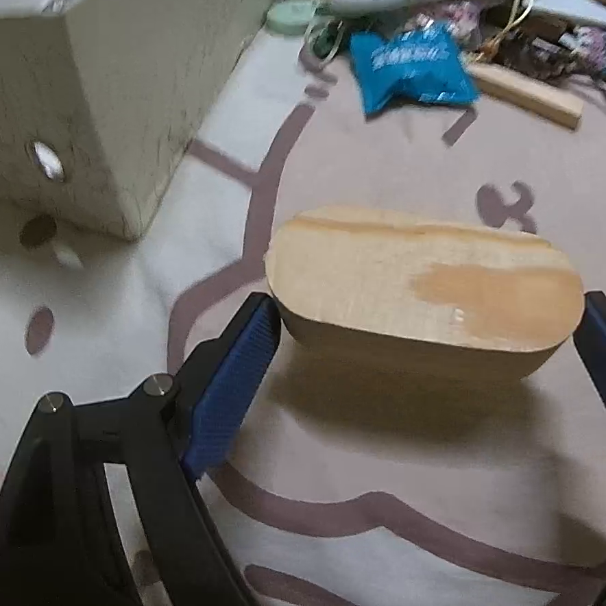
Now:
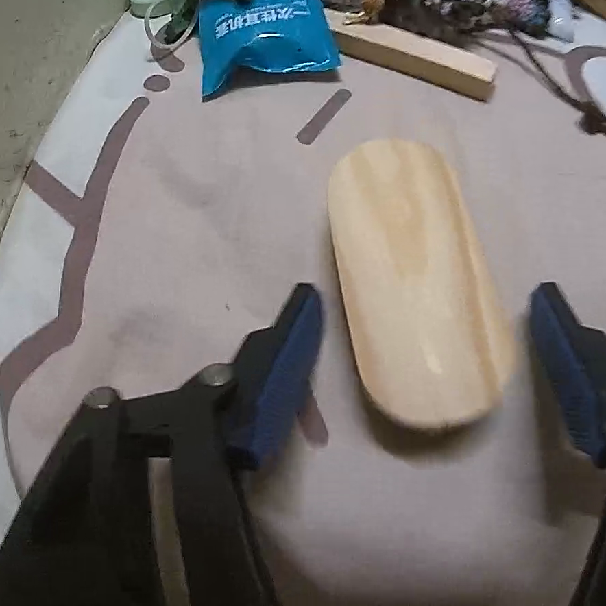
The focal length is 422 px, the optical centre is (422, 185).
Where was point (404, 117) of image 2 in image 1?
[517, 137]
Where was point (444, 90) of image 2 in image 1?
[544, 120]
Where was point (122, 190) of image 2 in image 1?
[297, 170]
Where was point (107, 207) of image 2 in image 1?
[283, 180]
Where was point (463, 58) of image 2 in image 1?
[558, 96]
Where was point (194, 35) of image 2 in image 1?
[340, 57]
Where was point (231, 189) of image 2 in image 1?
[394, 176]
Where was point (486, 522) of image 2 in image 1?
[585, 422]
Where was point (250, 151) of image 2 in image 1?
[406, 151]
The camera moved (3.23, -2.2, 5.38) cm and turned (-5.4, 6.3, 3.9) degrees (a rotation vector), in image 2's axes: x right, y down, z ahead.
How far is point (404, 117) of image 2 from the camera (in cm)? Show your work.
Match in image 1: (517, 137)
Lens distortion: small
Corrected for the turn = (517, 137) rotated by (5.4, -6.3, -3.9) degrees = (466, 93)
Shift in x = 466 - 404 = 62 px
Pixels from centre = 466 - 422 = 44 px
Depth = (focal length * move right - pixels from centre * move ahead) / shift = (422 * 3.23 - 44 * 5.38) / 62 = (1363.06 - 236.72) / 62 = 1126.34 / 62 = 18.2 cm
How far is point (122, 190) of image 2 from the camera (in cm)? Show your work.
Match in image 1: (297, 170)
Lens distortion: too large to triangulate
Depth ~ 12.8 cm
